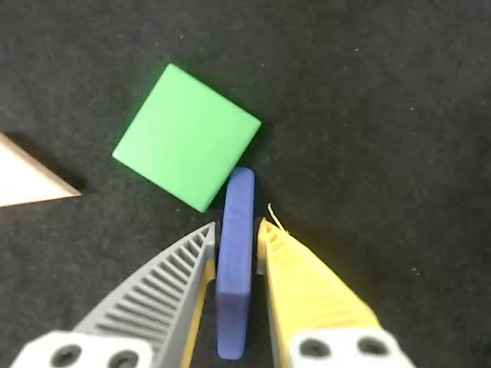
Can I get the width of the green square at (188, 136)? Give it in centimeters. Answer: roughly 3.3 centimeters
